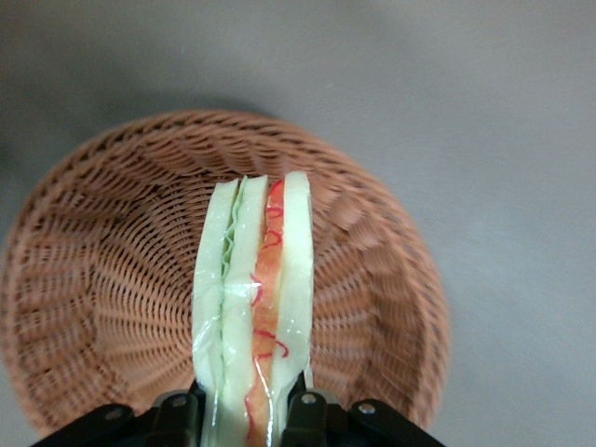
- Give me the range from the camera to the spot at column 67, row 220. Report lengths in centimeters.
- ~22.8 cm.
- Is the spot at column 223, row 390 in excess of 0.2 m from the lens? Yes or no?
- No.
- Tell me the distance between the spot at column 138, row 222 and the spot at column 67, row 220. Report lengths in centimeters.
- ~4.2 cm.
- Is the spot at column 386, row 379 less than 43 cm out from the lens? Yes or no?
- Yes.
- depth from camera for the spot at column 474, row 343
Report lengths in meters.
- ~0.270 m.
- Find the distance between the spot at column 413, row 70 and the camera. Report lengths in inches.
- ~9.3 in.
